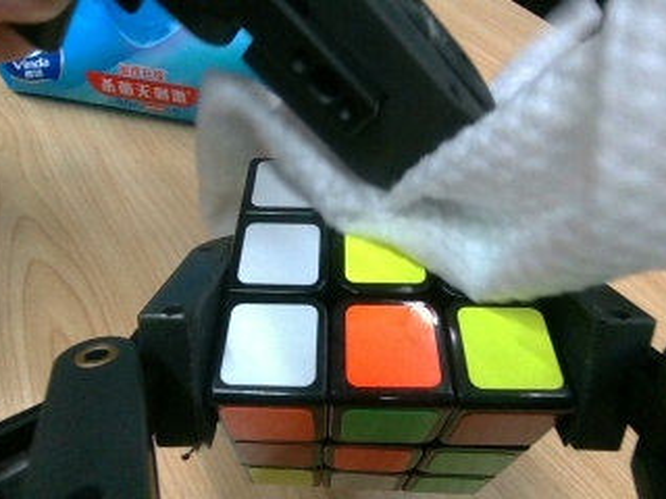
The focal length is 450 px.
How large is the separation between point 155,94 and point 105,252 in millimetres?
98

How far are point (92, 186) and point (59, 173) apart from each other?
0.065 feet

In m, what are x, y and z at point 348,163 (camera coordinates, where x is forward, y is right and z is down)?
(0.081, 0.003, -0.015)

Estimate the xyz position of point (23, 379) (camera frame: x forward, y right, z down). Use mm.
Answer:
(164, -114, 48)

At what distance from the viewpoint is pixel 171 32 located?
0.231 m

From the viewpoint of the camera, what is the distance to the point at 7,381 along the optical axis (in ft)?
0.534

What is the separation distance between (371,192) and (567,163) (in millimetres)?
34

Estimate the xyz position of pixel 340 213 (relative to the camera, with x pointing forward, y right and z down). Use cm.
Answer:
(8.5, 0.1, -0.7)

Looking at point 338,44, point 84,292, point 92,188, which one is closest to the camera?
point 338,44

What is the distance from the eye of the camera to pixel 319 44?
0.068 m

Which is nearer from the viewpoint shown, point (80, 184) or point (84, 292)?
point (84, 292)

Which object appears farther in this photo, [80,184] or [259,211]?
[80,184]

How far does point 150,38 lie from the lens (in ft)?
0.761

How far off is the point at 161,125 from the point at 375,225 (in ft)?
0.738

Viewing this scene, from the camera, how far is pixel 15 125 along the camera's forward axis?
0.247 metres

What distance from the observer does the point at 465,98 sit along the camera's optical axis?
0.073 metres

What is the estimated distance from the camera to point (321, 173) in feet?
0.287

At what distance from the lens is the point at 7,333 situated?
0.569 feet

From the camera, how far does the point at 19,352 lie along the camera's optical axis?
170mm

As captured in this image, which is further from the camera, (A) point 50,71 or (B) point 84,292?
(A) point 50,71

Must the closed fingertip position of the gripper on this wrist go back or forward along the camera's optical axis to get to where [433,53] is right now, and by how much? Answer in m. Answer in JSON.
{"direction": "back", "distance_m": 0.040}

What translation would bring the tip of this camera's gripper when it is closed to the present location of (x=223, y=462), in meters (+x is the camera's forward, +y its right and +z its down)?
(0.044, -0.045, 0.068)

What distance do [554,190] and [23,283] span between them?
20.5 centimetres

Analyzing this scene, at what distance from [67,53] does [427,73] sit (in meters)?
0.242

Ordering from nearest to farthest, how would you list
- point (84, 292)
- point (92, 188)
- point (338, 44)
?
point (338, 44) → point (84, 292) → point (92, 188)

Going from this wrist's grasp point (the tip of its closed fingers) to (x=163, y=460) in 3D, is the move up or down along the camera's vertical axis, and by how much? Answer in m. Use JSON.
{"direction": "down", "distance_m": 0.066}

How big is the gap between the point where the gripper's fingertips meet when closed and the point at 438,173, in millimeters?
44
